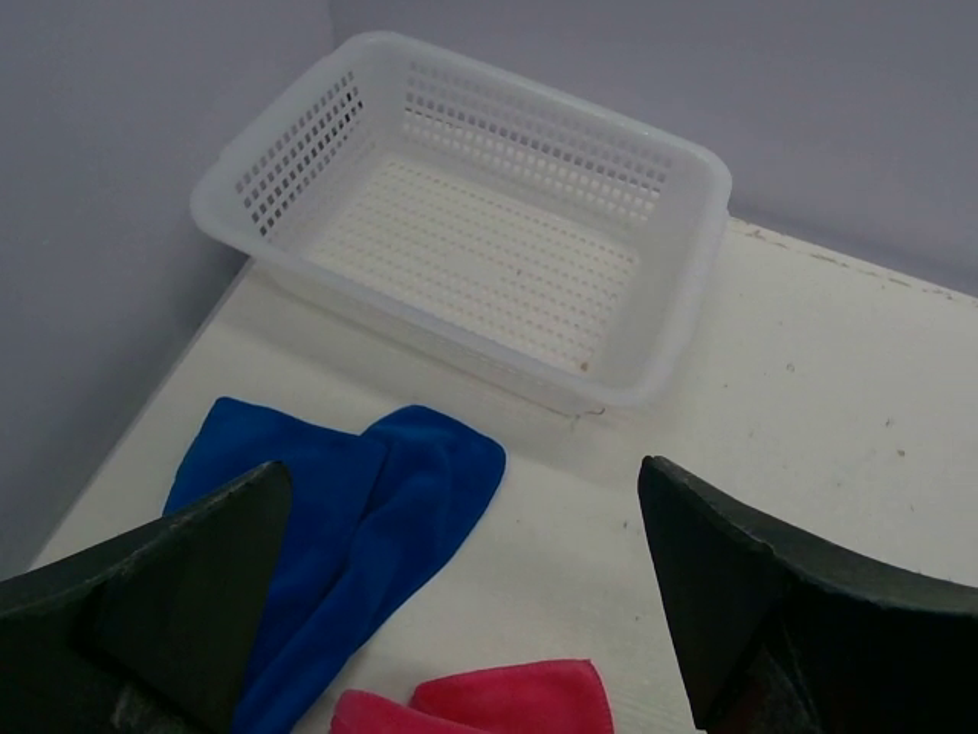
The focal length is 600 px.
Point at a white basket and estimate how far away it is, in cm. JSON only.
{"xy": [524, 233], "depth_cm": 55.5}
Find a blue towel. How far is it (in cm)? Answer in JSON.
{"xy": [388, 500], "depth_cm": 39.0}
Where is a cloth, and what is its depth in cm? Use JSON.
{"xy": [555, 696], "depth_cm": 36.5}
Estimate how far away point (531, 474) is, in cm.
44.0
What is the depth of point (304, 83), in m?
0.477
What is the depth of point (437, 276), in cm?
52.0
